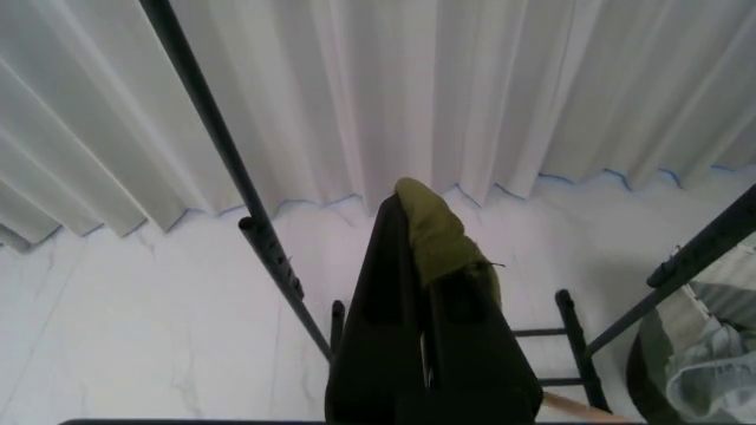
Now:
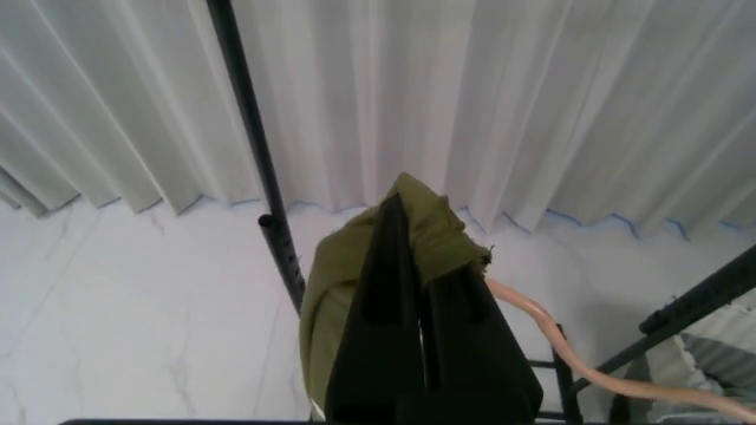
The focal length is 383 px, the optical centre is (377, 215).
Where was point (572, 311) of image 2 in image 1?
[577, 274]
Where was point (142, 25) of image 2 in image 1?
[93, 39]
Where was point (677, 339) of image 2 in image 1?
[686, 289]
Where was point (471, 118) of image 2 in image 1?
[450, 92]
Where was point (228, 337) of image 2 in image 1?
[233, 348]
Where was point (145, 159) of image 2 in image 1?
[122, 180]
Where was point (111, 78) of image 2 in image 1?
[71, 99]
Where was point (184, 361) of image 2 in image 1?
[192, 379]
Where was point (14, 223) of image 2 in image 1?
out of view
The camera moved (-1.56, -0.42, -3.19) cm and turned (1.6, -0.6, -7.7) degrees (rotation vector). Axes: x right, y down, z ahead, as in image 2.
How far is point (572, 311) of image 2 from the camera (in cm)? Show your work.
In image 1: (577, 274)
Lens distortion: small
Without the rotation = (577, 274) rotated by (-1.6, 0.6, 7.7) degrees = (573, 312)
Parallax in x = 573 − 572 = 1 px, too small to triangulate
Depth by eye ≈ 128.5 cm
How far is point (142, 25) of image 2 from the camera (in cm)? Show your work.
In image 1: (93, 39)
Lens distortion: small
Without the rotation = (93, 39) rotated by (-1.6, 0.6, 7.7) degrees = (128, 18)
Parallax in x = 128 − 142 = -14 px
Pixels from centre = 128 − 377 = -249 px
Depth = (focal length × move right − pixels from centre × move ahead) / parallax = (383 × (-1.56) − (-249) × (-3.19)) / (-14) = (-597.48 − 794.31) / (-14) = -1391.79 / (-14) = 99.4 cm
